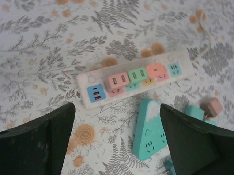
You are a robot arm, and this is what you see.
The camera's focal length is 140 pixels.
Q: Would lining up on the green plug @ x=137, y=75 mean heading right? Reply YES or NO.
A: YES.
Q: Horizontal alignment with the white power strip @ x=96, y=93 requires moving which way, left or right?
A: My answer: left.
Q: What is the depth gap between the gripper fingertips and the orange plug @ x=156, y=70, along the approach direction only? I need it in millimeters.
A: 142 mm along the approach axis.
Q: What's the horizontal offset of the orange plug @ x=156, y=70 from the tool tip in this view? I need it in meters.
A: 0.083 m right to line up with the orange plug @ x=156, y=70.
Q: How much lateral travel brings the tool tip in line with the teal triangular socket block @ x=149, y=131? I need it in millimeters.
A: From here, 73 mm right.
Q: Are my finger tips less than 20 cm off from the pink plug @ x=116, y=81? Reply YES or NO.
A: YES.
